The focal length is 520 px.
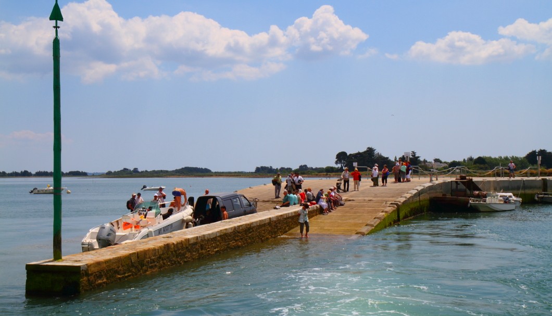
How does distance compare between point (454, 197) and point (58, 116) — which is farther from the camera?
point (454, 197)

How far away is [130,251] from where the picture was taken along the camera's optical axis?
12.0 metres

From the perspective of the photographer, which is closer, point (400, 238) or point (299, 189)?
point (400, 238)

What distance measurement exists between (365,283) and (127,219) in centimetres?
1023

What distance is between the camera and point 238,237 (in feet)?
56.4

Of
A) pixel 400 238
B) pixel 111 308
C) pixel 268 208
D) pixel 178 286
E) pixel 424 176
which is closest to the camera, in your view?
pixel 111 308

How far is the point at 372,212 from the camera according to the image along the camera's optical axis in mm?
24609

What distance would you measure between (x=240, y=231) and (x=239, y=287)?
531 centimetres

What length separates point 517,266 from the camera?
15.3 m

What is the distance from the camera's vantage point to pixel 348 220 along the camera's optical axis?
2261 cm

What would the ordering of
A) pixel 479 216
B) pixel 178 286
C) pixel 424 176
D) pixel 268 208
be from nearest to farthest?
pixel 178 286
pixel 268 208
pixel 479 216
pixel 424 176

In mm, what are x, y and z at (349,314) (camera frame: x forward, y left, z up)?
(10000, -1405, -2989)

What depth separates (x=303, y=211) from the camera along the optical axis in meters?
19.2

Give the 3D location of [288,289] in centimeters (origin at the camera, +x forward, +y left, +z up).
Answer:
(1190, -29, -298)

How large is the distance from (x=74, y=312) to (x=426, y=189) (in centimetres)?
2835

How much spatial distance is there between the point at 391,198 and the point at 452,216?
24.4 ft

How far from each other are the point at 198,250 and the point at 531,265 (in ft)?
32.0

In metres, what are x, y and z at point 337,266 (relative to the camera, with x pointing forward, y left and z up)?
(14.34, -1.69, -2.98)

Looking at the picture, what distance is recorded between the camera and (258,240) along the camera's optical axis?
1856cm

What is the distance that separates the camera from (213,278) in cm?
1290

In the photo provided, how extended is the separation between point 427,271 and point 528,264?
12.5 ft

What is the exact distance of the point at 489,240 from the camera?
21.6 m

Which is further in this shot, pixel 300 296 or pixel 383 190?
pixel 383 190
